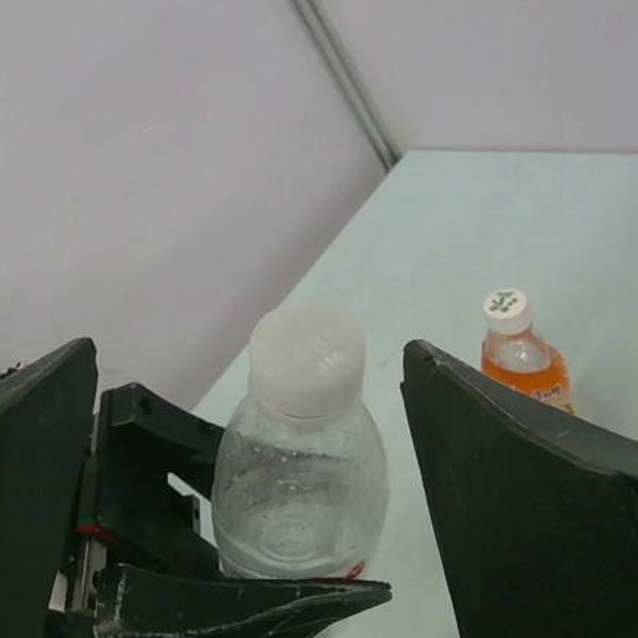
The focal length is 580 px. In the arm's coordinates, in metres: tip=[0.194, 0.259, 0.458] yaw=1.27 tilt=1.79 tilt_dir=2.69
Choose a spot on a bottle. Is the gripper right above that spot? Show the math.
Bottle: pixel (299, 487)
Spot straight below the gripper: (279, 389)
Offset right in the picture ≈ -0.022 m (as if seen from straight overhead; perspective puts the point's pixel right of the landing spot)
Offset up in the picture ≈ 0.005 m (as if seen from straight overhead; perspective puts the point's pixel below the landing spot)
Picture right, in the arm's axes = (cos(yaw), sin(yaw)) = (cos(1.27), sin(1.27)) = (0.296, 0.955)
Picture up, in the arm's axes = (-sin(yaw), cos(yaw)) = (-0.955, 0.296)
Move = offset right × picture right + offset up × picture up = -0.022 × (0.296, 0.955) + 0.005 × (-0.955, 0.296) = (-0.011, -0.020) m
New position = tip + move = (0.194, 0.259) + (-0.011, -0.020) = (0.183, 0.239) m
Distance to move = √((-0.011)² + (-0.020)²) = 0.023 m
Lined up (within 0.02 m)? 0.023 ≥ 0.02, so no
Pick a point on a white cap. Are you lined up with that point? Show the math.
White cap: pixel (306, 347)
Spot straight below the gripper: (279, 389)
Offset right in the picture ≈ 0.010 m
Offset up in the picture ≈ 0.007 m
Picture right, in the arm's axes = (cos(yaw), sin(yaw)) = (cos(1.27), sin(1.27)) = (0.296, 0.955)
Picture up, in the arm's axes = (-sin(yaw), cos(yaw)) = (-0.955, 0.296)
Move = offset right × picture right + offset up × picture up = 0.010 × (0.296, 0.955) + 0.007 × (-0.955, 0.296) = (-0.004, 0.012) m
New position = tip + move = (0.194, 0.259) + (-0.004, 0.012) = (0.190, 0.271) m
Distance to move = √((-0.004)² + 0.012²) = 0.013 m
Lined up (within 0.02 m)? 0.013 < 0.02, so yes
